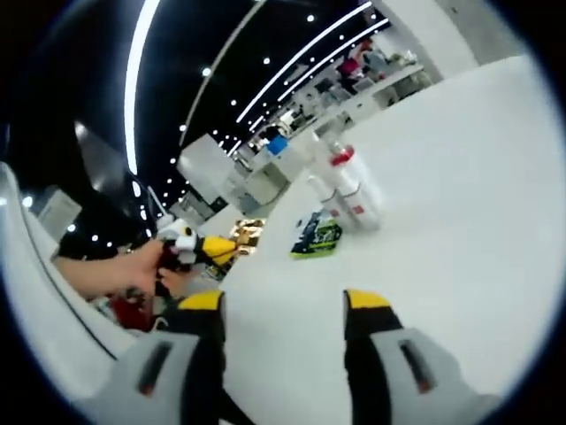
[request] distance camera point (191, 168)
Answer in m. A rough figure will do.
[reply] roughly 4.2 m
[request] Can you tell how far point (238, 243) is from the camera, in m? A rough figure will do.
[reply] roughly 0.3 m
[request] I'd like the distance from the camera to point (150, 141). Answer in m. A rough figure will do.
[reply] roughly 2.8 m
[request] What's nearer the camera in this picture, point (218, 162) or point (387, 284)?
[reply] point (387, 284)
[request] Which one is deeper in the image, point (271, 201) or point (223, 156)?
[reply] point (223, 156)
